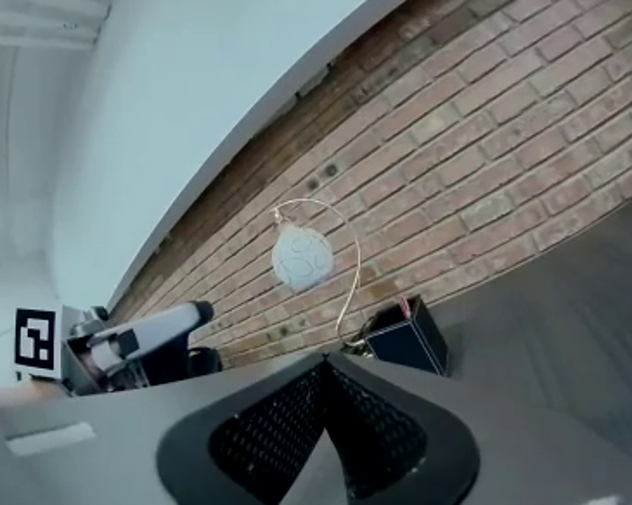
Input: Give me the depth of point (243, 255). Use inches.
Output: 36.7 in or so.
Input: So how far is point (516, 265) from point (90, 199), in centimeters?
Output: My estimate is 206.2 cm.
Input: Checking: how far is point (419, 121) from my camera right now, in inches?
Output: Looks like 21.4 in.
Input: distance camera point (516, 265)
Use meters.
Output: Estimated at 0.512 m.
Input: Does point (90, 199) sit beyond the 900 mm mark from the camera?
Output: yes
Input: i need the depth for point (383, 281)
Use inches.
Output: About 27.3 in.
